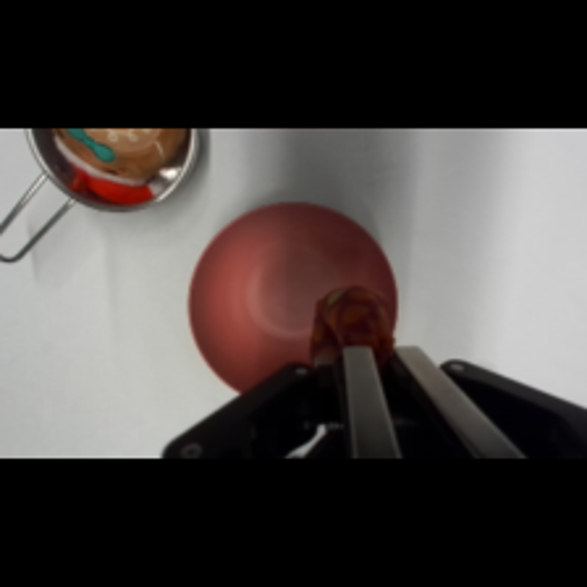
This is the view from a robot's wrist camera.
How far is pixel column 522, row 349 from where the picture was taken? Report lengths in cm. Round it.
Answer: Estimated at 34 centimetres.
How far is the silvery pan located at column 119, row 166 from where the picture was taken? Report lengths in cm. Round it.
Answer: Estimated at 24 centimetres.
How far is pixel column 239, row 381 from where the picture was taken? Report lengths in cm. Round it.
Answer: Estimated at 28 centimetres.
